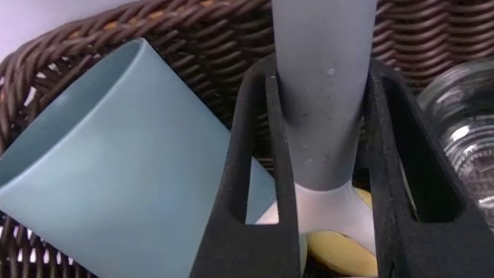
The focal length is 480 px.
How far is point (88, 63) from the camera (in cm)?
19.2
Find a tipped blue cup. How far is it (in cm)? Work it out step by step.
Pixel: (107, 172)
Edges: (75, 260), (189, 89)
Span in pixels = sqrt((189 - 75)**2 + (260 - 89)**2) = 206 px
Physical span ~ 6.5 cm
Depth = focal length * physical span / span in pixels = 480 * 6.5 / 206 = 15.1 cm
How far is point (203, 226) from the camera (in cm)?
15.7
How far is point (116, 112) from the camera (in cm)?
13.9
